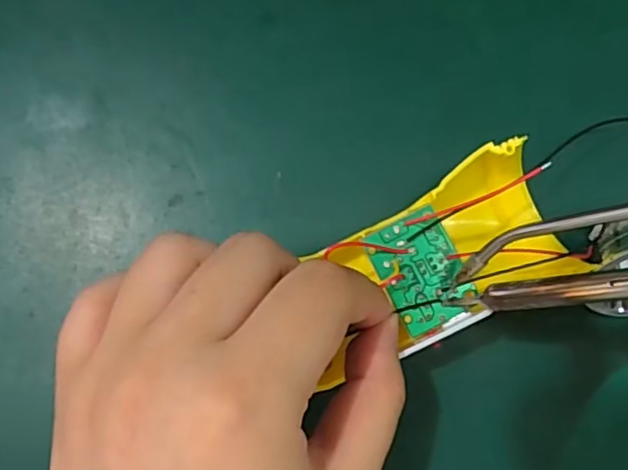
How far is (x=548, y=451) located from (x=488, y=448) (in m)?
0.021

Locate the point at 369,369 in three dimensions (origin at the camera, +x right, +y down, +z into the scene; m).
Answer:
(0.015, 0.036, 0.162)

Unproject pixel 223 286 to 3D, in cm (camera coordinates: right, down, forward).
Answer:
(-2.1, 1.2, 14.1)

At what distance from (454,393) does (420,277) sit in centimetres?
5.0

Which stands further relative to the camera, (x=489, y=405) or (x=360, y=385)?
(x=489, y=405)

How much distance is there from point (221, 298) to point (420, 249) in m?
0.075

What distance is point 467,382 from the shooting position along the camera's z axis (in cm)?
21.0

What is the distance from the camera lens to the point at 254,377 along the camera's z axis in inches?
4.81

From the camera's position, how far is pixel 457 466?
20.6cm

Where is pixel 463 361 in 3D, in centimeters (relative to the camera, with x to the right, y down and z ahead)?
(5.3, 4.5, 21.1)

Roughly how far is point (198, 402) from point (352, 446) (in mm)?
47

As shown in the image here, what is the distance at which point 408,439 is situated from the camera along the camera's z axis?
20.7 cm

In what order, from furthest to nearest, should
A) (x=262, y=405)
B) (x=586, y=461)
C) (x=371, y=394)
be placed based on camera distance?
1. (x=586, y=461)
2. (x=371, y=394)
3. (x=262, y=405)

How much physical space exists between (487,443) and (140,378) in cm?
13.2

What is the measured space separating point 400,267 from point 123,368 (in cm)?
9.1

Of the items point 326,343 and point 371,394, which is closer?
point 326,343

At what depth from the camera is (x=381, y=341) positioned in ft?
0.546

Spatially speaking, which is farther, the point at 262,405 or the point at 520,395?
the point at 520,395

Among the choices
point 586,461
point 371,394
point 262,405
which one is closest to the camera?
point 262,405

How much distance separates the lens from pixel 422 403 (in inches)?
8.21

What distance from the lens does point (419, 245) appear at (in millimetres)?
190

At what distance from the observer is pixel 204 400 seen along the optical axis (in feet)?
0.397

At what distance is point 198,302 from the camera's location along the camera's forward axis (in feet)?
0.454
